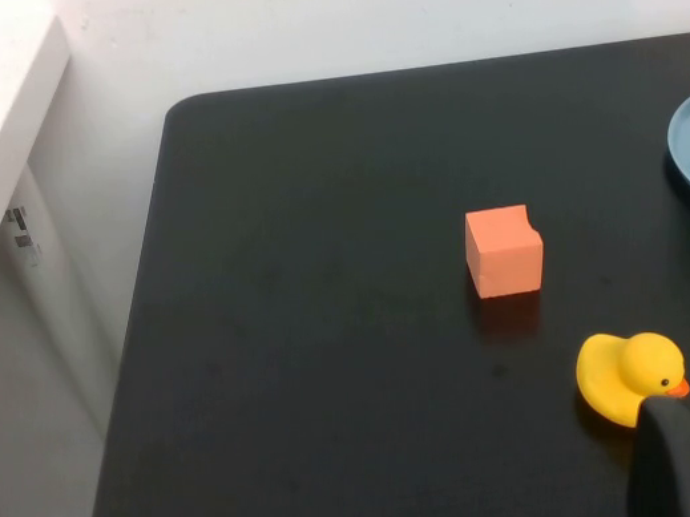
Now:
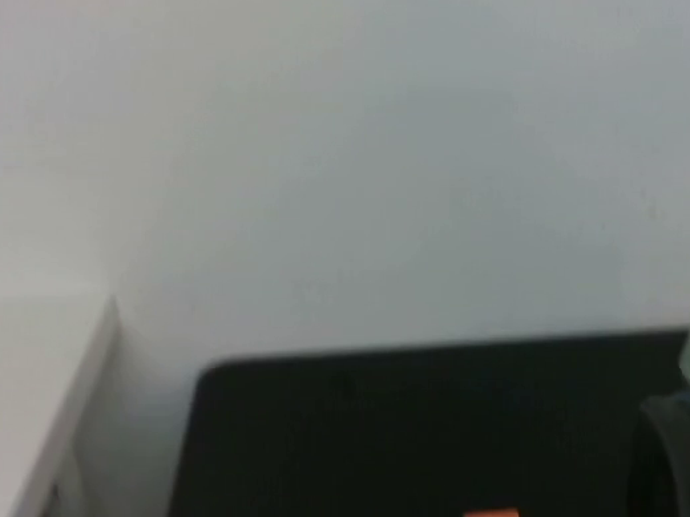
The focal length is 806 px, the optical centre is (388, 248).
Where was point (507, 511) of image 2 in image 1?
[514, 206]
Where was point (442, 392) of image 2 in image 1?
[437, 109]
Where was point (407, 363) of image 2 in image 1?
[398, 85]
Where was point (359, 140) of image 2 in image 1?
out of view
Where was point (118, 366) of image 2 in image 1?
[78, 103]
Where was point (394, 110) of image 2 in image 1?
out of view
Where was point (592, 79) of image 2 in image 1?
out of view
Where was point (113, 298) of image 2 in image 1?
[58, 19]
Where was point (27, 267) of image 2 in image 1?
out of view
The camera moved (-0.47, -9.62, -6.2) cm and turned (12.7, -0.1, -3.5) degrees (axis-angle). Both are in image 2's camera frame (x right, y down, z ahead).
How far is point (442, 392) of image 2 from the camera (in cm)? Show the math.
Match in image 1: (437, 109)
Lens distortion: small
Corrected for the turn = (437, 109) rotated by (-12.7, 0.1, 3.5) degrees = (441, 292)
Disparity in y = 292 − 392 = -100 px
Pixels from centre = 292 − 248 = 44 px
Depth = (focal length × move down − pixels from centre × move ahead) / disparity = (806 × (-9.62) − 44 × (-6.2)) / (-100) = (-7753.72 − (-272.8)) / (-100) = -7480.92 / (-100) = 74.8 cm
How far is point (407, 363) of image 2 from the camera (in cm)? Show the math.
Match in image 1: (398, 85)
Lens distortion: small
Corrected for the turn = (398, 85) rotated by (-12.7, 0.1, 3.5) degrees = (404, 267)
Disparity in y = 267 − 363 = -96 px
Pixels from centre = 267 − 248 = 19 px
Depth = (focal length × move down − pixels from centre × move ahead) / disparity = (806 × (-9.62) − 19 × (-6.2)) / (-96) = (-7753.72 − (-117.8)) / (-96) = -7635.92 / (-96) = 79.5 cm
